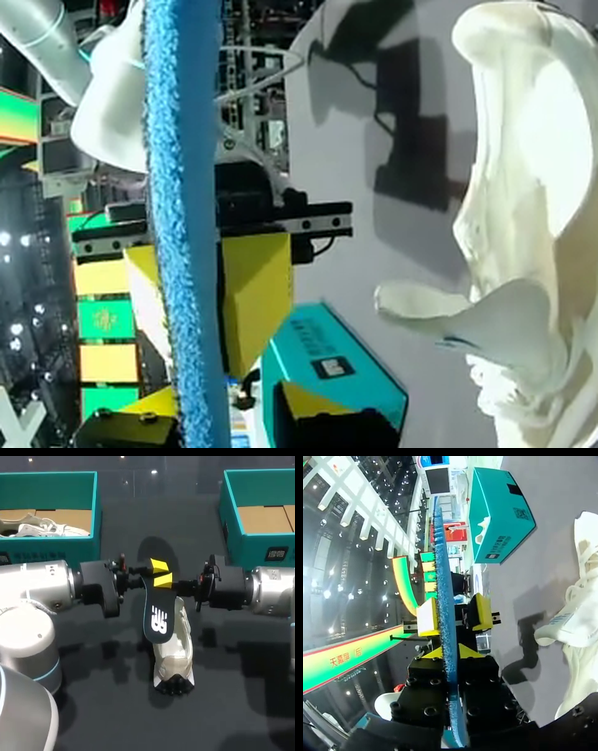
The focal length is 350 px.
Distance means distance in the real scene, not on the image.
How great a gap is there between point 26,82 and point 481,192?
7268 millimetres

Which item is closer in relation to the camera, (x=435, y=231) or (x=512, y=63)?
(x=512, y=63)

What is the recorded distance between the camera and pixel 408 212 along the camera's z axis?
0.410 metres

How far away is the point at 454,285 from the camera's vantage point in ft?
1.076

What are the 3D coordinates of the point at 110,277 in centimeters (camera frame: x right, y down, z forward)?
(-385.6, 106.4, 639.9)

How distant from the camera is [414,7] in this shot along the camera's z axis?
0.331 meters

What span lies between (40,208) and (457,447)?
296.84 inches

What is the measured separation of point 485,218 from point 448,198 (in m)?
0.167

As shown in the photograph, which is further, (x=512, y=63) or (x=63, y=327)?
(x=63, y=327)

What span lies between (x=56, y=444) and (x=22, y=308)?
2.888 metres

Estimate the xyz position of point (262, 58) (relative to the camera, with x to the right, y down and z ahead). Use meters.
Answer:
(-0.229, -1.214, 2.341)

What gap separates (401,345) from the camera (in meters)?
0.427

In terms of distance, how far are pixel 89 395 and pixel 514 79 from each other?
26.436ft

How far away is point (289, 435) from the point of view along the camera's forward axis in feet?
0.247

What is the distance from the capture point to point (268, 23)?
2221 millimetres

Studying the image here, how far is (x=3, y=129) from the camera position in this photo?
3.958m

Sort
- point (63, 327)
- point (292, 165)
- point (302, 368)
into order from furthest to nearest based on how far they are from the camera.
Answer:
point (63, 327) → point (292, 165) → point (302, 368)

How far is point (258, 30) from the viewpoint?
221.1 centimetres

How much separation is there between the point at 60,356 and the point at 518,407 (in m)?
7.876

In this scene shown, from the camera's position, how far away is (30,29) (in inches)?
12.52

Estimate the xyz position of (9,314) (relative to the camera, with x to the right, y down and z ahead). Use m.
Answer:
(-5.049, 1.490, 4.411)

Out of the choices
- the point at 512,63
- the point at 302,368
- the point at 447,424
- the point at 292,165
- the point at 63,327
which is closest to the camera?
the point at 512,63

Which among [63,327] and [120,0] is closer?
[120,0]
